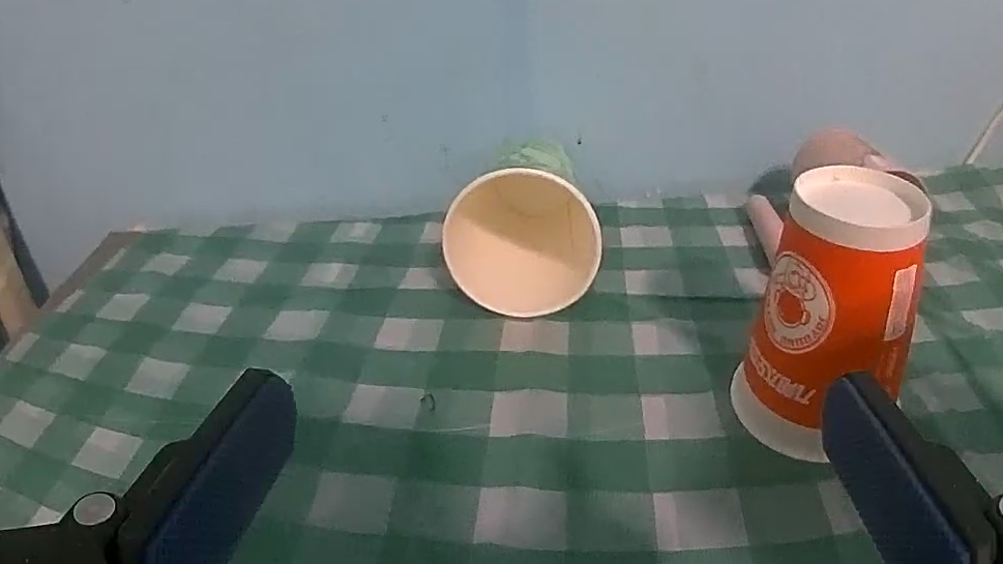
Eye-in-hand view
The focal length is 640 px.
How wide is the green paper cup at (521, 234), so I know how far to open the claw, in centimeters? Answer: approx. 8.9cm
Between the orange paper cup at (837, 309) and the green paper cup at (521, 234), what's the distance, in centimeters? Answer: approx. 21.6cm
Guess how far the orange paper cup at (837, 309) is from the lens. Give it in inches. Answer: approx. 8.8in
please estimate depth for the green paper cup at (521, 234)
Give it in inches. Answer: approx. 15.6in
